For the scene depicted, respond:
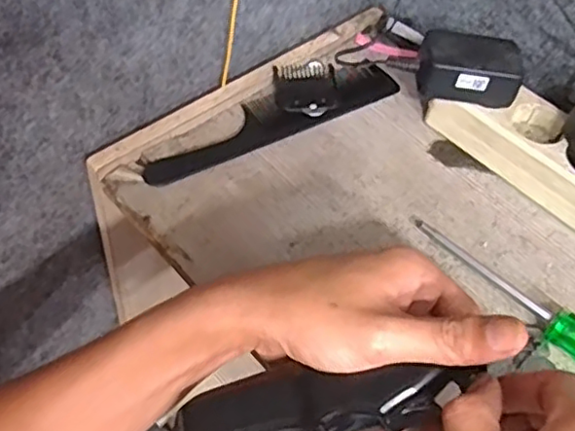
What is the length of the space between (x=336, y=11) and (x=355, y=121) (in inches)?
4.57

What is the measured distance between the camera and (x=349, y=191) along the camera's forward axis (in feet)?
1.48

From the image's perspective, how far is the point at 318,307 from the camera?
310 mm

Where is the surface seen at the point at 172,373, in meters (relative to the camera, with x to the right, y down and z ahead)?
(-0.060, 0.082, 0.334)

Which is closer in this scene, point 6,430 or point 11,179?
point 6,430

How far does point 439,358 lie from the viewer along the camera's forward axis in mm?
295

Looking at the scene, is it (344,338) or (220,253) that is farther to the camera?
(220,253)

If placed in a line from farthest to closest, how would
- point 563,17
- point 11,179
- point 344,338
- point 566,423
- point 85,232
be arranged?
point 85,232 → point 563,17 → point 11,179 → point 344,338 → point 566,423

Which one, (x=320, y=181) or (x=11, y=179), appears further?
(x=320, y=181)

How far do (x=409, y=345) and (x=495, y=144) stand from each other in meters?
0.22

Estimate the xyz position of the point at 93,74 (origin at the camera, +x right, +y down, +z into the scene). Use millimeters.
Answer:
(-121, -88, 393)

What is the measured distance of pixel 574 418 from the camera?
24.5 centimetres

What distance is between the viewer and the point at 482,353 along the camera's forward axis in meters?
0.29

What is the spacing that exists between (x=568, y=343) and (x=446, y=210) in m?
0.12

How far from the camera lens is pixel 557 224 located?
45.4 centimetres

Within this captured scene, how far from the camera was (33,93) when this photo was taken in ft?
1.21

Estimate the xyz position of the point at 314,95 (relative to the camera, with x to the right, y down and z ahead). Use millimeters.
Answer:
(21, -92, 490)

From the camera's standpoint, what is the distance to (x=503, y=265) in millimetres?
428

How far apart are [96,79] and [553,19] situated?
1.045 ft

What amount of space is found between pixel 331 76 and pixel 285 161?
9.5cm

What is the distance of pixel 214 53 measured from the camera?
0.46 m

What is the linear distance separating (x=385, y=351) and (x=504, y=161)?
0.22 meters

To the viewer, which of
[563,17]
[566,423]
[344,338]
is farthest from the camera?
[563,17]
